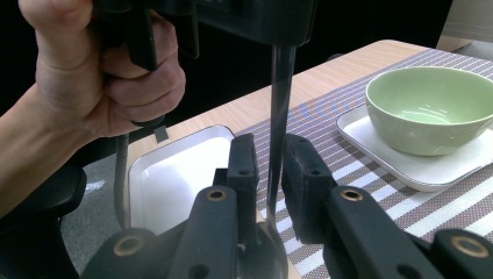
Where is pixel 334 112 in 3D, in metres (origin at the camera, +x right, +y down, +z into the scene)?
(0.136, -0.041, 0.388)

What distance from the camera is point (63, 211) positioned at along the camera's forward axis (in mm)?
293

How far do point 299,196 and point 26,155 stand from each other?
21.7cm

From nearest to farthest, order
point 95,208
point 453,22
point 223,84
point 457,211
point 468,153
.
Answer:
1. point 457,211
2. point 468,153
3. point 223,84
4. point 95,208
5. point 453,22

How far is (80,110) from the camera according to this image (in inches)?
6.62

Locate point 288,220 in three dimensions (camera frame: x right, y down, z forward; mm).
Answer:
(43, 84, 259)

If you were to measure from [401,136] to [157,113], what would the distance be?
23.8 centimetres

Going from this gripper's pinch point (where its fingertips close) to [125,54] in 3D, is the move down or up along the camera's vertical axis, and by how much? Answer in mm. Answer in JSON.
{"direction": "up", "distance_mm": 56}

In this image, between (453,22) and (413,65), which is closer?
(413,65)

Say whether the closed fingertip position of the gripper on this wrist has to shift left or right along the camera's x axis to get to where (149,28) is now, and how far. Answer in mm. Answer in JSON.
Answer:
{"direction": "left", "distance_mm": 53}

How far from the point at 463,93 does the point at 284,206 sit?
238 mm

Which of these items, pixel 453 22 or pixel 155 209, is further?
pixel 453 22

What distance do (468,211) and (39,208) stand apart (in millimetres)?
440

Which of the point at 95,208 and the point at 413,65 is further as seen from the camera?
the point at 95,208

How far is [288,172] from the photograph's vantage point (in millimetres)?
91

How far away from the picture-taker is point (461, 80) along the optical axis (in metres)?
0.282

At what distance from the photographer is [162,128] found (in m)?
0.459

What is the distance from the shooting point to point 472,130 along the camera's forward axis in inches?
8.97

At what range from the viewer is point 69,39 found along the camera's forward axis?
0.409 feet

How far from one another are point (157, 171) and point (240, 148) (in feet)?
0.972

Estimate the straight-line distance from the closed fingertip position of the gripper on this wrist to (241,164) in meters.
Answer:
0.031

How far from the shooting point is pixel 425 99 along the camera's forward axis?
31.3 centimetres

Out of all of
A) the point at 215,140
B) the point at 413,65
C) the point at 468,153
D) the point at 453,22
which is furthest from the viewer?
the point at 453,22

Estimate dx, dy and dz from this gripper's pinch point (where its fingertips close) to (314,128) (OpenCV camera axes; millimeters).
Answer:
(90, -22, 254)

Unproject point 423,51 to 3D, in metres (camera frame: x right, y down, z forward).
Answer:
(0.341, -0.167, 0.481)

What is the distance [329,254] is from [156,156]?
332 millimetres

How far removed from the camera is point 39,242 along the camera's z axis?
0.984ft
